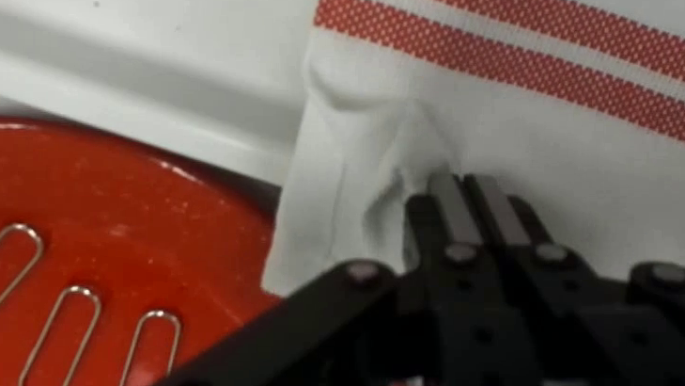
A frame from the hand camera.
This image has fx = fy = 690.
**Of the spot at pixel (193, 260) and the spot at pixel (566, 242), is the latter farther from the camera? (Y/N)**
N

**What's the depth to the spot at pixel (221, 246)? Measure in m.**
0.217

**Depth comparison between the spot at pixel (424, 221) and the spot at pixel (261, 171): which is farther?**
spot at pixel (261, 171)

